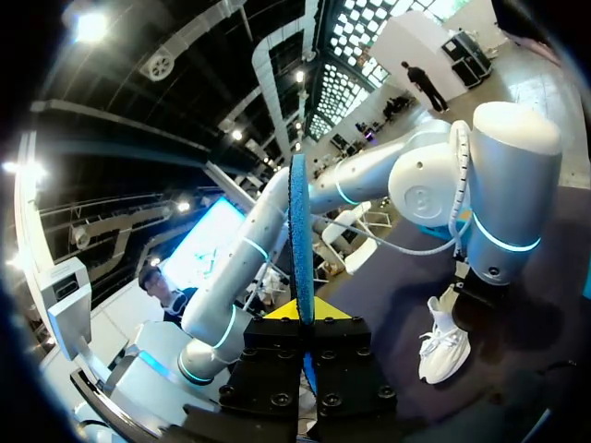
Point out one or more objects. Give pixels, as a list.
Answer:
- insole [300, 222]

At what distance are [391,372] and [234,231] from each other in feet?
5.94

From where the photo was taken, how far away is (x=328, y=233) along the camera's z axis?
2057mm

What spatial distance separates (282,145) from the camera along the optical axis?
734.9 cm

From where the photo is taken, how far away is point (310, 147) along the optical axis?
7415 mm

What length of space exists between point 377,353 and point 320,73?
340.37 inches

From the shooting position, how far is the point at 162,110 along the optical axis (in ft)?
10.47

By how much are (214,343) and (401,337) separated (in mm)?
536

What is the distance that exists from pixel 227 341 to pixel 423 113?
22.111ft

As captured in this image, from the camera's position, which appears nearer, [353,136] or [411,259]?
[411,259]

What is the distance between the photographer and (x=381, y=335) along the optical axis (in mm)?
567

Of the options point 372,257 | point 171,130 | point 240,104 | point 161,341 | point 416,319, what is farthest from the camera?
point 240,104

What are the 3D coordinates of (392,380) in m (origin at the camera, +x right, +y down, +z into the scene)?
(0.242, 0.441, 0.387)

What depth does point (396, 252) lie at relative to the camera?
33.06 inches

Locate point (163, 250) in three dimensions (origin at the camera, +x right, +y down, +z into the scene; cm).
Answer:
(-556.8, 91.0, 594.5)

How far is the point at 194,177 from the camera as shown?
20.643ft

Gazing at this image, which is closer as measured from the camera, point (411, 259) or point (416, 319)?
point (416, 319)

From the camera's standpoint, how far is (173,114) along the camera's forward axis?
3.63 meters
